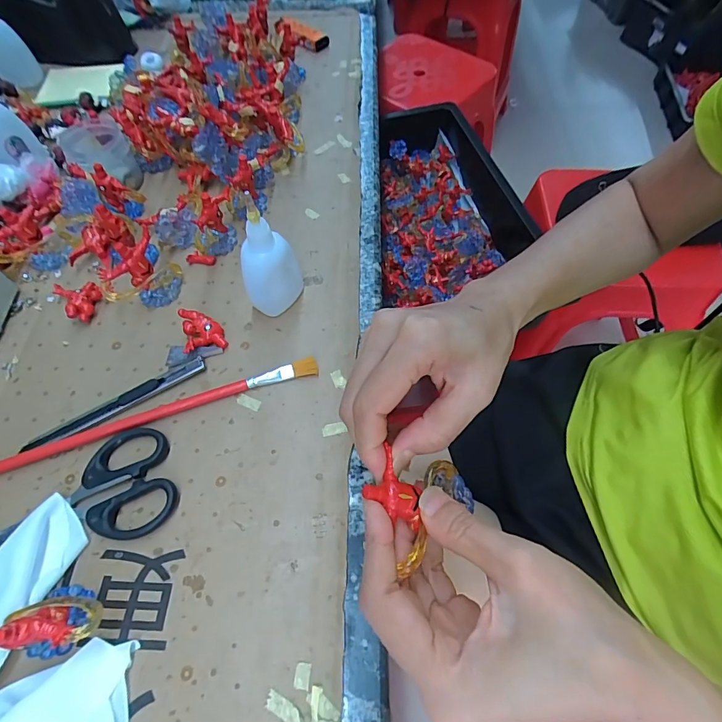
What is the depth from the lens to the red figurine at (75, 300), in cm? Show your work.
Edges: (53, 292), (102, 292)
True size parallel to the image plane ≈ 3.9 cm
Apparent size = 102 - 53 = 49 px
Focal length ≈ 410 px
Distance = focal length · true size / apparent size = 410 · 3.9 / 49 = 32.6 cm
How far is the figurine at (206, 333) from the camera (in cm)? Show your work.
Edges: (178, 309), (227, 347)
True size parallel to the image plane ≈ 4.6 cm
Apparent size = √((227 - 178)² + (347 - 309)²) = 62 px
Distance = focal length · true size / apparent size = 410 · 4.6 / 62 = 30.4 cm
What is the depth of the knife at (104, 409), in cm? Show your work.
Edges: (20, 452), (203, 359)
True size parallel to the image plane ≈ 14.3 cm
Apparent size = √((203 - 20)² + (452 - 359)²) = 205 px
Distance = focal length · true size / apparent size = 410 · 14.3 / 205 = 28.6 cm
